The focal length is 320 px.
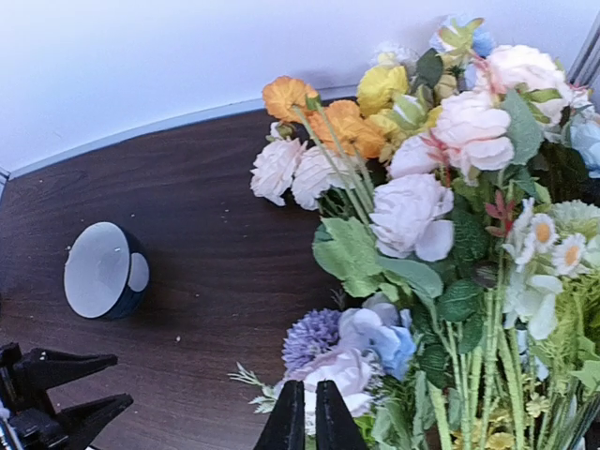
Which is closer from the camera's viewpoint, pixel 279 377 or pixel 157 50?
pixel 279 377

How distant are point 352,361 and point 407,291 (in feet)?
0.20

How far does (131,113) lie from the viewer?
42.8cm

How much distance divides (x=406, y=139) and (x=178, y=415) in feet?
1.17

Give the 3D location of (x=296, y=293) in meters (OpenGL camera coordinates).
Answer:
(-0.008, -0.069, -0.306)

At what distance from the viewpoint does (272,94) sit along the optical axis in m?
0.31

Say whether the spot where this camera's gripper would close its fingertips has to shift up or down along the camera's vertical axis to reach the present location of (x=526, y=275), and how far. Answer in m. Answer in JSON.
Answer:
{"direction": "up", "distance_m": 0.026}

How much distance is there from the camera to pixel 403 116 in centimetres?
22.5

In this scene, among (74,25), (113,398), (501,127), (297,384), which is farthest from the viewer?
(74,25)

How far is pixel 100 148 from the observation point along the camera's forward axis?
17.99 inches

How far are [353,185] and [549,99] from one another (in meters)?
0.18

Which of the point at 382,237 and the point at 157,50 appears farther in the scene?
the point at 157,50

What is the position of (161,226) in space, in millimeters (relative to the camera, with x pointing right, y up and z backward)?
(-177, -4, -368)

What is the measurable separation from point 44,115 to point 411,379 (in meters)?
0.63

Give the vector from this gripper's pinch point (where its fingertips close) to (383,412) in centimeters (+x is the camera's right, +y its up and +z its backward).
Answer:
(4.4, -5.4, -6.4)

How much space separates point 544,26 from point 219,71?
424 millimetres

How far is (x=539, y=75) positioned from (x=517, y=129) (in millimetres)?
52

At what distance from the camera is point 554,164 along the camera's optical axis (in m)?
0.23

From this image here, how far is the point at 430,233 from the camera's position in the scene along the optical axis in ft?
0.62

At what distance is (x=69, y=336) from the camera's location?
13.38 inches

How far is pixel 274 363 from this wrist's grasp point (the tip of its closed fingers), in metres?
0.21

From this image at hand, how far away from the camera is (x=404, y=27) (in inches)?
12.03

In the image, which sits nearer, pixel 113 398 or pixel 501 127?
pixel 501 127

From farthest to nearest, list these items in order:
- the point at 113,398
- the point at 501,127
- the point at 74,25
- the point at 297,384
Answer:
the point at 74,25
the point at 113,398
the point at 501,127
the point at 297,384

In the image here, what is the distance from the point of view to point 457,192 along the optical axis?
21.0 centimetres

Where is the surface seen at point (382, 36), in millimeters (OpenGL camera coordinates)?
(91, 218, -320)

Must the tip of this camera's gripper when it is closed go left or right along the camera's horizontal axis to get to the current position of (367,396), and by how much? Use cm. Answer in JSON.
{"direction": "right", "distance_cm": 3.3}
